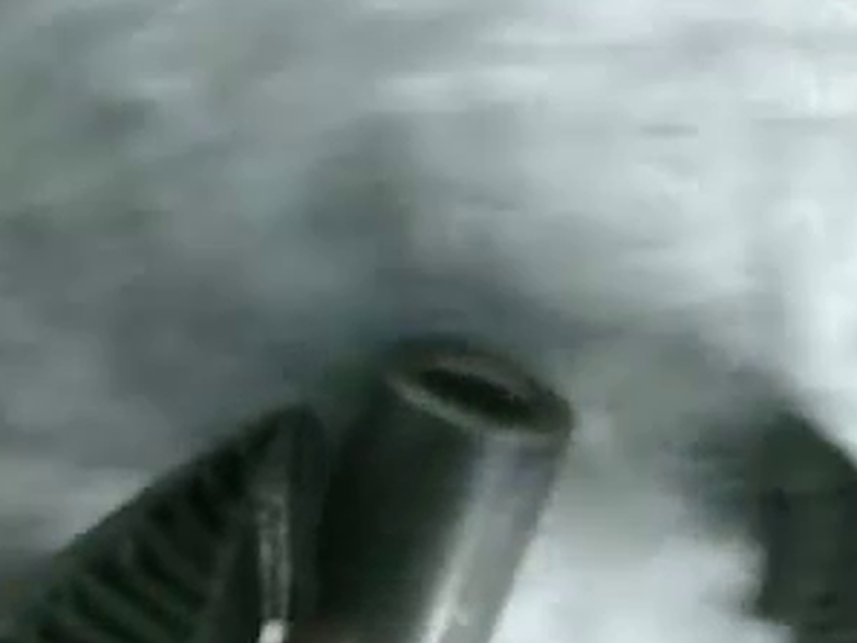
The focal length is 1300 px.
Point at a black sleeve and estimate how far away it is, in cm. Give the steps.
Location: (422, 555)
Endpoints: (320, 523), (505, 597)
Span in the image = sqrt((505 - 320)^2 + (597 - 523)^2) = 199 px
Actual span: about 1.7 cm
Distance from the camera = focal length * actual span / span in the image = 1300 * 1.7 / 199 = 11.1 cm
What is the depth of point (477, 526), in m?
0.111
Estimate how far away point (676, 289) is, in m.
0.116
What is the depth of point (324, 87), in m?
0.111
